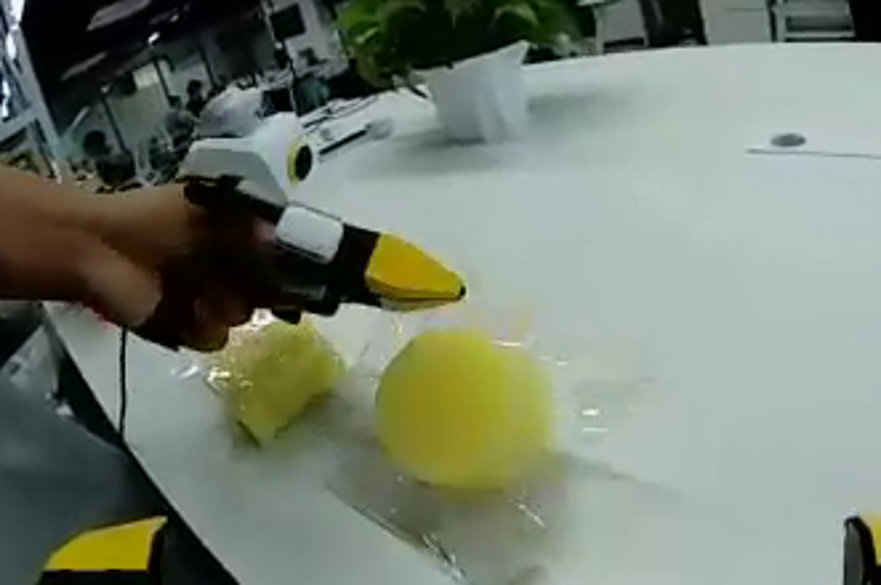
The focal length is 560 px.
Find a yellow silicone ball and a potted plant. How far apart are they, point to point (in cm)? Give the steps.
Yellow silicone ball: at (464, 400), depth ≈ 25.7 cm
Potted plant: at (445, 19), depth ≈ 70.9 cm
Gap in the image plane ≈ 42.3 cm
Depth gap = 70.9 − 25.7 = 45.2 cm
Straight-line distance = √(gap in the image plane² + depth gap²) = √(42.3² + 45.2²) = 61.9 cm
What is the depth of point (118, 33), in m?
4.64
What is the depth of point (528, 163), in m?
0.71
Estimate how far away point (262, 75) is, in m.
5.47
